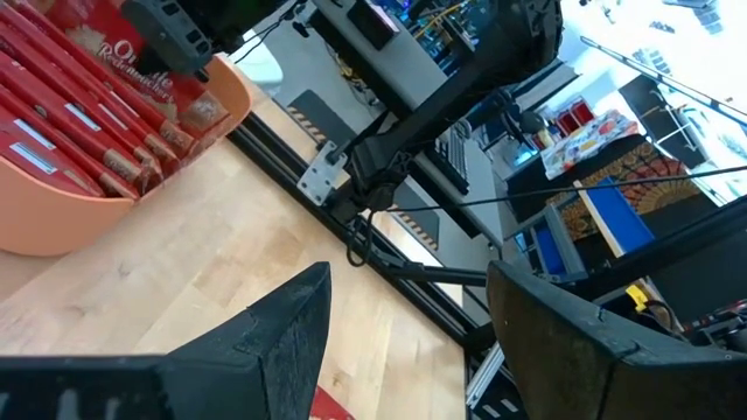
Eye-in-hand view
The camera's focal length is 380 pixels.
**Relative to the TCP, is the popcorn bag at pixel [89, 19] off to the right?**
no

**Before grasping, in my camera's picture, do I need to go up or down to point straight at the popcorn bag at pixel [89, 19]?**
up

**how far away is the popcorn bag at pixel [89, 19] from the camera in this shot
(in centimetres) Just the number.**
31.8

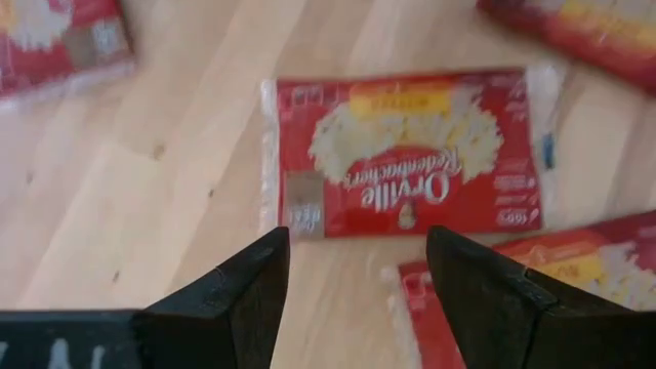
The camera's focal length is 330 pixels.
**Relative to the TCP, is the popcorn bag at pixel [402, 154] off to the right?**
yes

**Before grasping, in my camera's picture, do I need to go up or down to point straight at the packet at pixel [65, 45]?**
up

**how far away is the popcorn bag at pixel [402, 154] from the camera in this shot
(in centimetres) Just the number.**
20.9

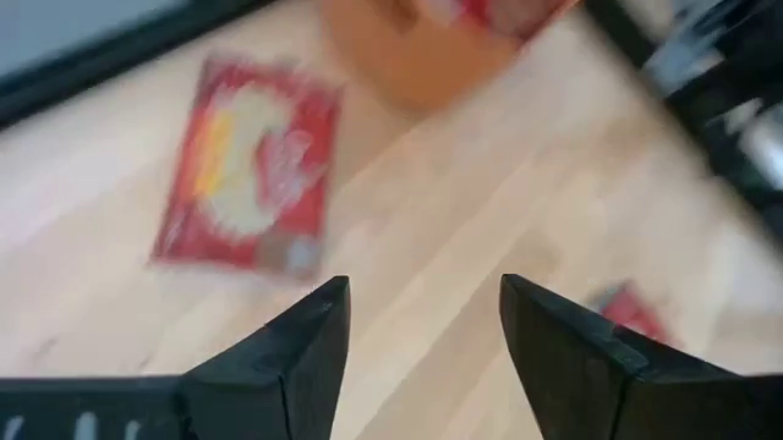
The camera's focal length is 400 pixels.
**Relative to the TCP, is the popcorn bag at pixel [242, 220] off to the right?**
no

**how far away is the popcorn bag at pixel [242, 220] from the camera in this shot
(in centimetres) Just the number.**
27.1

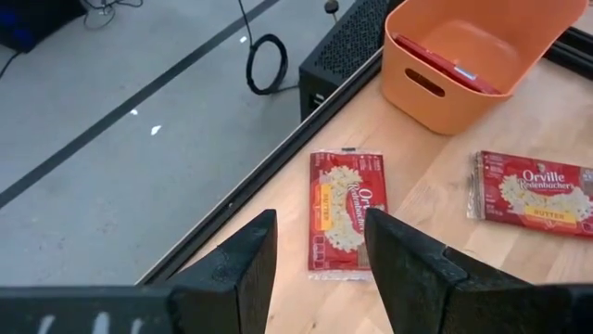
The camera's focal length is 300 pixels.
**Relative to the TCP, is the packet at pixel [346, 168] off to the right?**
yes

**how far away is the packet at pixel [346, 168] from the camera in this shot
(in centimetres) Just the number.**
41.6

